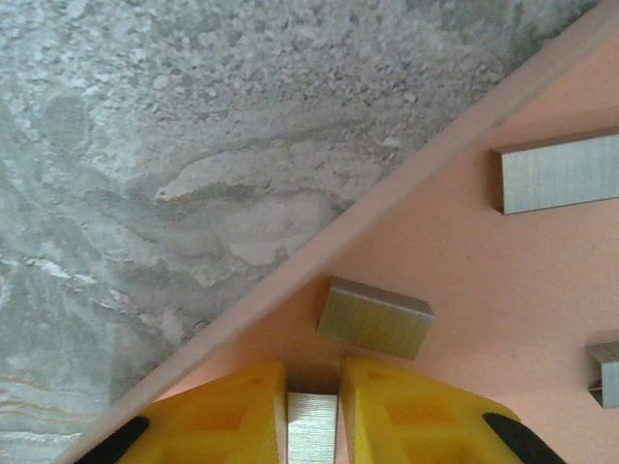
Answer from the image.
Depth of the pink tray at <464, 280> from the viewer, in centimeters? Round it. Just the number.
8

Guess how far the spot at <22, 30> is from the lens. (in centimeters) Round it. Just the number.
8

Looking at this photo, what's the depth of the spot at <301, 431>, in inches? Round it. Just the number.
4

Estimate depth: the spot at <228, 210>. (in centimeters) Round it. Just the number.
8

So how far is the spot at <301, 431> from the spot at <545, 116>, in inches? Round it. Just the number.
3

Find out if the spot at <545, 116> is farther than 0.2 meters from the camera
nope

